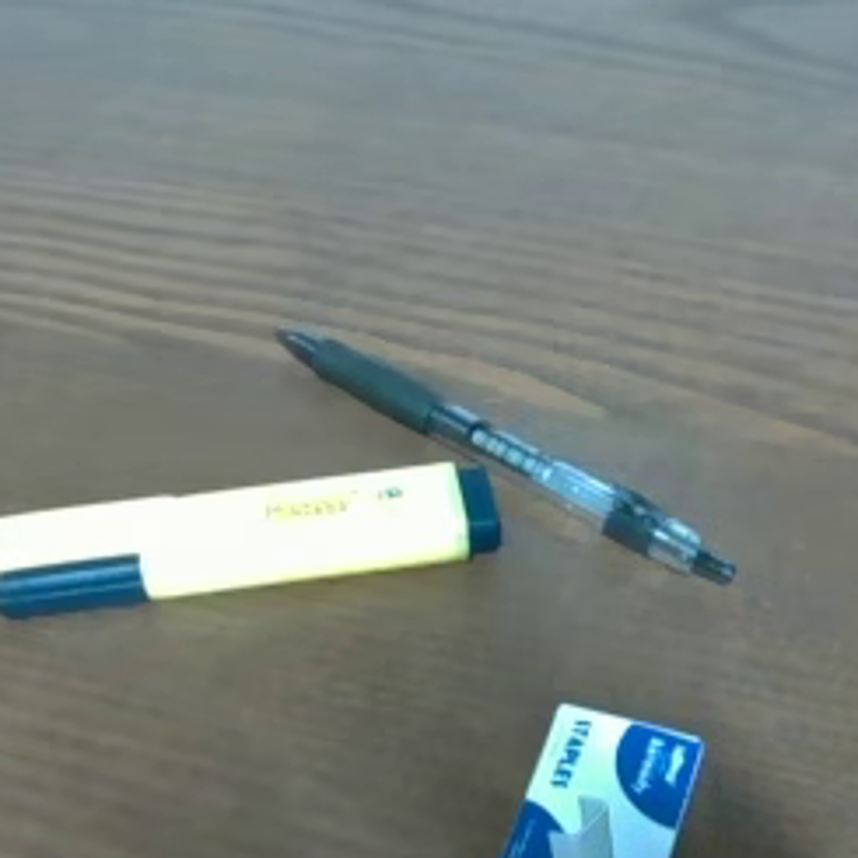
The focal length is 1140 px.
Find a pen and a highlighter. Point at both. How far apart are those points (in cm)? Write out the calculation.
Pen: pixel (632, 520), depth ≈ 27.9 cm
Highlighter: pixel (243, 537), depth ≈ 26.2 cm
Difference across the image ≈ 9.1 cm
Depth difference = 27.9 − 26.2 = 1.7 cm
Total distance = √(difference across the image² + depth difference²) = √(9.1² + 1.7²) = 9.3 cm
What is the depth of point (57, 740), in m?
0.243
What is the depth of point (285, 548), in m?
0.263
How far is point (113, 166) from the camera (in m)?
0.381
